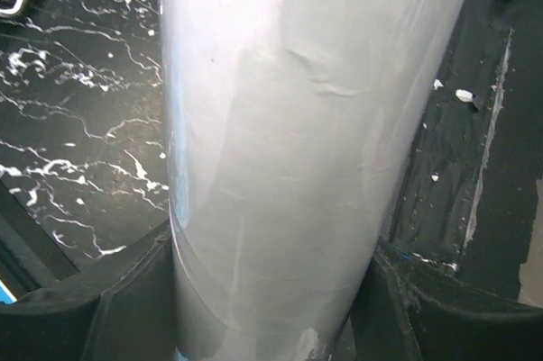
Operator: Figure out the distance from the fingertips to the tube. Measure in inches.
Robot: 3.8 in.
